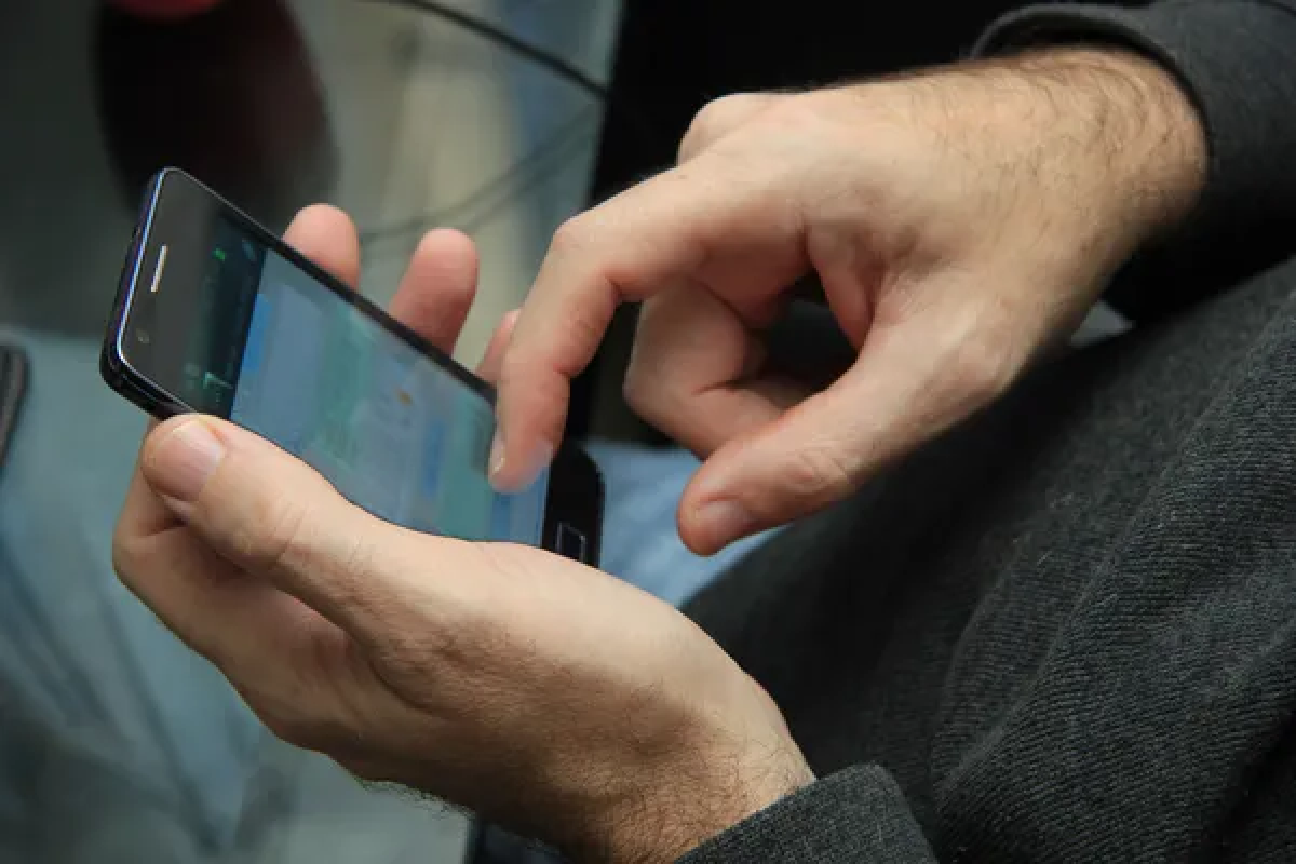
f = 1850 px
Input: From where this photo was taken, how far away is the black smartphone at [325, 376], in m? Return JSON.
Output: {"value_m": 0.415}
